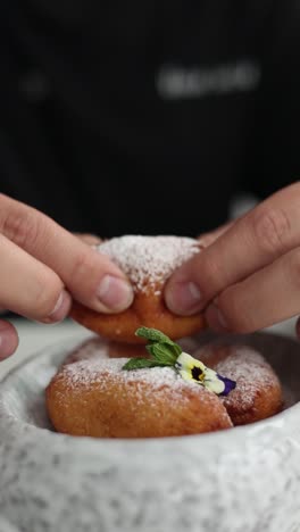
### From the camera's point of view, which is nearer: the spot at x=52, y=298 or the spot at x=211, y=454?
The spot at x=211, y=454.

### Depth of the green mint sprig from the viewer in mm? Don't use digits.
Four hundred twenty-six millimetres.

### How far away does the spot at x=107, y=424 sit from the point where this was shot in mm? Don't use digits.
Four hundred nine millimetres.

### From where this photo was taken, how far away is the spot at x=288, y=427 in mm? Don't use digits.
Three hundred ninety-eight millimetres.

